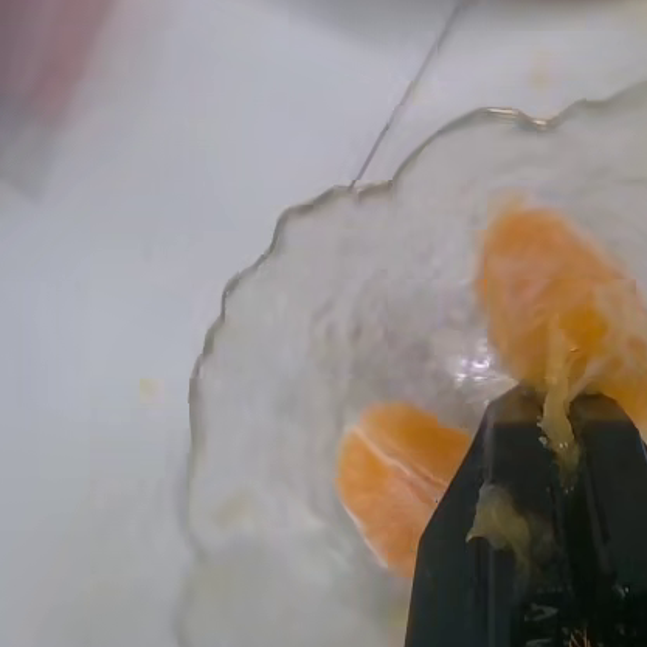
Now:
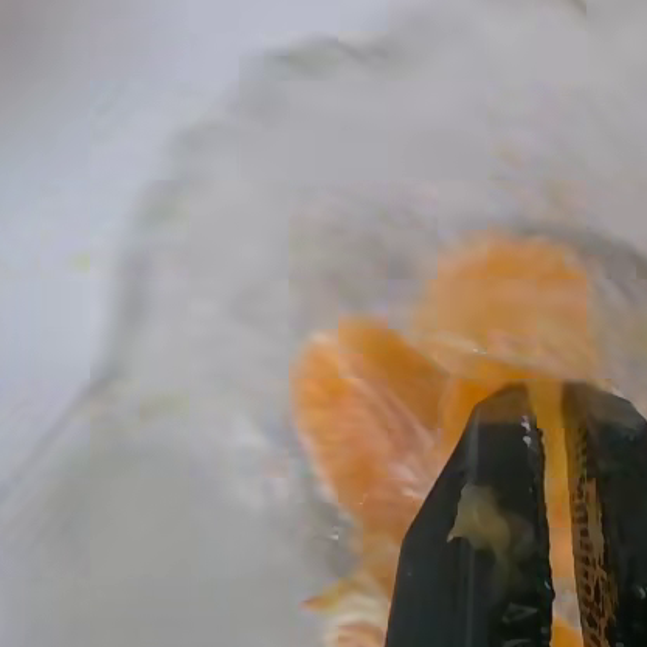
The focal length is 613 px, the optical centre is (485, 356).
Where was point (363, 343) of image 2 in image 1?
[393, 428]
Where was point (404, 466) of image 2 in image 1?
hidden
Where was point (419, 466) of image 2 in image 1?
hidden
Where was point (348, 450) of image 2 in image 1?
[393, 523]
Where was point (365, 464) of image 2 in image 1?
[409, 534]
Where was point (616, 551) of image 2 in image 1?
on the gripper
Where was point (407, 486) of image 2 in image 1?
hidden
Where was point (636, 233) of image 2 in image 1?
hidden
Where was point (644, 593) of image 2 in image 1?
on the gripper
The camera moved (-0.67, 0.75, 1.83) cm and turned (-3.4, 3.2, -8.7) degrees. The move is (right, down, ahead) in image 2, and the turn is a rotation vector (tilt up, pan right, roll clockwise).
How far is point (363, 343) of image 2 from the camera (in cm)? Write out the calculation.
In image 1: (393, 428)
Lens distortion: small
Corrected for the turn = (393, 428) rotated by (3.4, -3.2, 8.7) degrees = (351, 375)
Parallax in y = 375 - 343 = 32 px
Pixels from centre = 375 - 356 = 19 px
Depth = (focal length * move down - pixels from centre * move ahead) / parallax = (613 * 0.75 - 19 * 1.83) / 32 = (459.75 - 34.77) / 32 = 424.98 / 32 = 13.3 cm
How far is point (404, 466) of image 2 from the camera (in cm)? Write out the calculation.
In image 1: hidden, so can't triangulate
Estimated depth: about 13.1 cm
